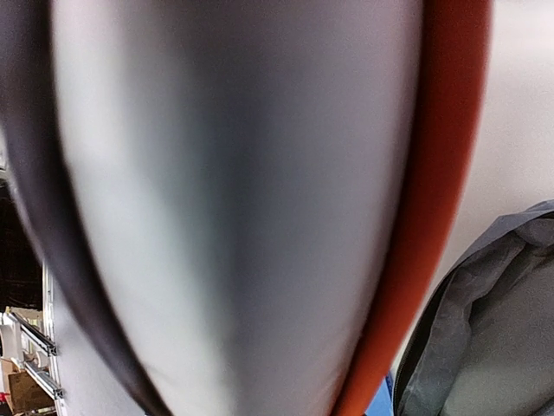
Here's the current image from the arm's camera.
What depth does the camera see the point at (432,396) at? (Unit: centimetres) 19.4 centimetres
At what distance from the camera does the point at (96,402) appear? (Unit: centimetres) 44.4 centimetres
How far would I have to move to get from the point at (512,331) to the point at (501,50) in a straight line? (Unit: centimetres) 29.7 centimetres
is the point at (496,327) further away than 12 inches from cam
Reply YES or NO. NO
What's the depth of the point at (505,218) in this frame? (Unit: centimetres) 17.7 centimetres
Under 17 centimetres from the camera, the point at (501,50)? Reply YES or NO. NO
